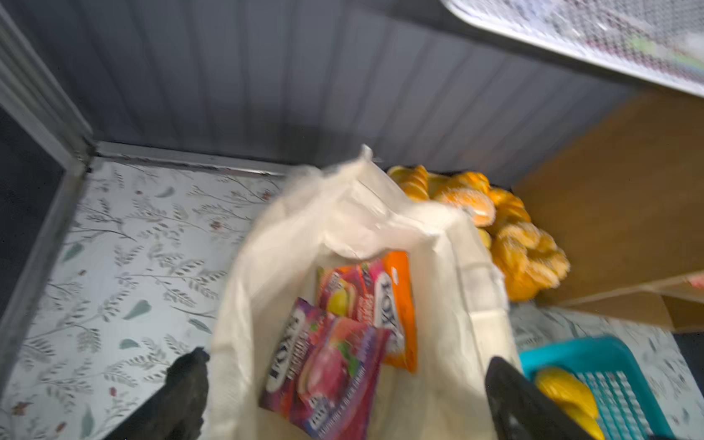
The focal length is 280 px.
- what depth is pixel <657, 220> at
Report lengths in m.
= 0.390
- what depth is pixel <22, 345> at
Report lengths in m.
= 0.323
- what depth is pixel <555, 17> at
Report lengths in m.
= 0.215
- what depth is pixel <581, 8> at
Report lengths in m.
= 0.220
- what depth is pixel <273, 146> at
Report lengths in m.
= 0.505
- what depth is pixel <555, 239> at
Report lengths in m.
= 0.532
